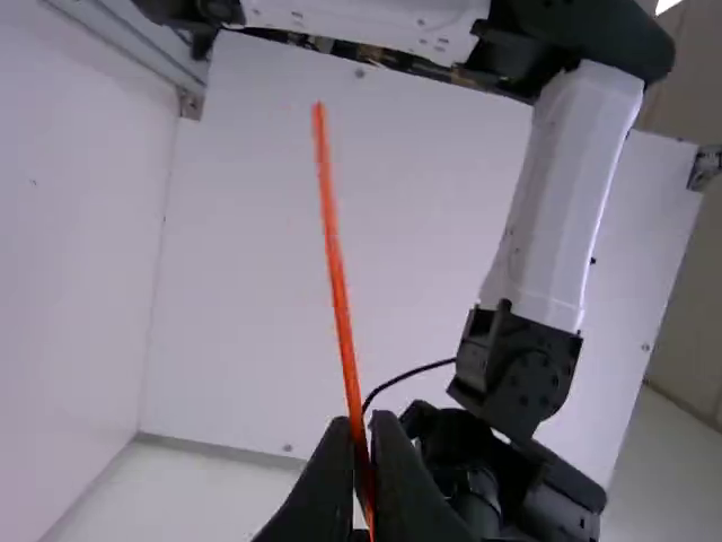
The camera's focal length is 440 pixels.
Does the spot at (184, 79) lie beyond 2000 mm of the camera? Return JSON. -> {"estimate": false}
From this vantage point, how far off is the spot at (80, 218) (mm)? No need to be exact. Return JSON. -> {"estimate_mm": 542}
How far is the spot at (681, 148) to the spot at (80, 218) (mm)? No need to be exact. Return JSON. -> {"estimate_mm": 1012}
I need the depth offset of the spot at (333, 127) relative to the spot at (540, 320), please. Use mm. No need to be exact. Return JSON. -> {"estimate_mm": 509}
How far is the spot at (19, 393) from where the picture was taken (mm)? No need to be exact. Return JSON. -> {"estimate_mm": 492}
